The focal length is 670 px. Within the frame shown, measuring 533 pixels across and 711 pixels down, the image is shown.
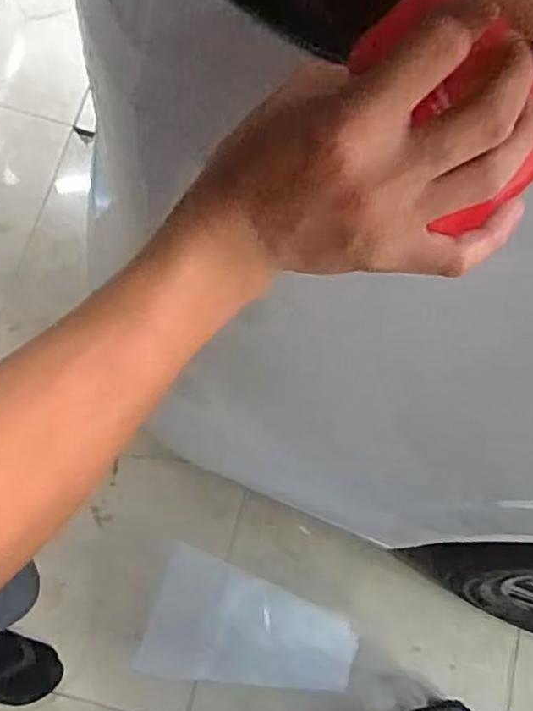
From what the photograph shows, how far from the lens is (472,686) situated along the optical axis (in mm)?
1220

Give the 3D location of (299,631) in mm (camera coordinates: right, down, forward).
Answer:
(65, 530, 1221)

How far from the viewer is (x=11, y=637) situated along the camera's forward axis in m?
1.115

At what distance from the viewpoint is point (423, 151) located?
28.2 centimetres

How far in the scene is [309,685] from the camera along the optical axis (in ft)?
3.848

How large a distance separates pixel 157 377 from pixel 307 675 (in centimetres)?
106.0

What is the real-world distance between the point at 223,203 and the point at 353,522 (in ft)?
2.501

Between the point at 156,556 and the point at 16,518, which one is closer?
the point at 16,518

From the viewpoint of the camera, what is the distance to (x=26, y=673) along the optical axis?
109.2 centimetres

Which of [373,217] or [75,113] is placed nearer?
[373,217]

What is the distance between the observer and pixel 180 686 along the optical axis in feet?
3.707

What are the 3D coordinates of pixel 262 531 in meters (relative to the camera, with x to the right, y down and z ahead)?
(-0.007, 0.348, 1.281)

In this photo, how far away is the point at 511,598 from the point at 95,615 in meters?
0.747

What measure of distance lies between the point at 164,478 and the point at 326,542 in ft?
1.134

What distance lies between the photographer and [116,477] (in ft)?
4.128

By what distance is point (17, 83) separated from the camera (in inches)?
63.44

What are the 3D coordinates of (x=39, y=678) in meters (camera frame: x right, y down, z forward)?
(-0.409, 0.578, 1.091)

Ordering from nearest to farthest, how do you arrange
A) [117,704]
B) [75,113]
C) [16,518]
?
[16,518]
[117,704]
[75,113]

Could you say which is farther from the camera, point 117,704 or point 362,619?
point 362,619

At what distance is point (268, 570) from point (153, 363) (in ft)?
3.400

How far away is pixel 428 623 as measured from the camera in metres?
1.259

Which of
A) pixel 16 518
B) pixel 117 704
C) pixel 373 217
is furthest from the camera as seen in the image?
pixel 117 704

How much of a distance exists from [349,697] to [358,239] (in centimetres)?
109.5
